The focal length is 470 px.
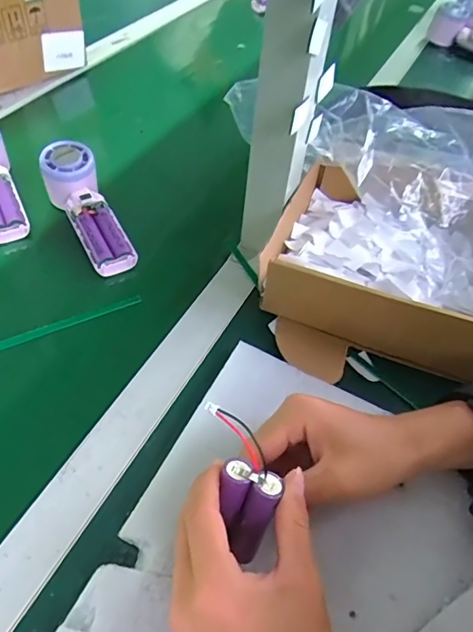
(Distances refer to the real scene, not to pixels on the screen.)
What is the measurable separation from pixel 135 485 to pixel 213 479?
101 mm

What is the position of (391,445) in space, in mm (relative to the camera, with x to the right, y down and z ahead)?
(97, 82, 297)

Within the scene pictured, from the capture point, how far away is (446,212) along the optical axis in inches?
16.76

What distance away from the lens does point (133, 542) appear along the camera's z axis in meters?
0.306

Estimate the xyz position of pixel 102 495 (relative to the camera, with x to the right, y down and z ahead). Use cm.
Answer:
(-9.5, 12.7, 32.7)

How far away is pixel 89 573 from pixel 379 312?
0.281 metres

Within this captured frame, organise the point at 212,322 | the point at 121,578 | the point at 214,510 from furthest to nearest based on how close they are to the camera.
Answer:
the point at 212,322, the point at 121,578, the point at 214,510

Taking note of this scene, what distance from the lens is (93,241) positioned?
0.459m

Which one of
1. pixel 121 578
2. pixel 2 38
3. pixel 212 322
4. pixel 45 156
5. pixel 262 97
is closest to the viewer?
pixel 121 578

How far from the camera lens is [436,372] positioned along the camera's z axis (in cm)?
41.0

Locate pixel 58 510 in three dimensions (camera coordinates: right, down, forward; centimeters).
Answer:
(-12.3, 13.5, 31.8)

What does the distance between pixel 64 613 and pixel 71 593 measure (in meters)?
0.011

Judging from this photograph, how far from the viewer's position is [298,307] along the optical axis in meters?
0.415

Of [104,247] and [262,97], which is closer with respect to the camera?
[262,97]

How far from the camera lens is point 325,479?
27.7 cm

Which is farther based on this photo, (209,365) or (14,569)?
(209,365)

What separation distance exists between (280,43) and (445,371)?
0.289 meters

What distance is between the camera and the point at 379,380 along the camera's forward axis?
403 millimetres

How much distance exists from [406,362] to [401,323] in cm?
5.2

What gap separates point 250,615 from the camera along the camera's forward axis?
21.3 centimetres

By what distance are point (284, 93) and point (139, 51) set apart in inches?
54.25

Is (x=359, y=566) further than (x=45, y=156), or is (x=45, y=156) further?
(x=45, y=156)

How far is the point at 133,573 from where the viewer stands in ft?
0.942
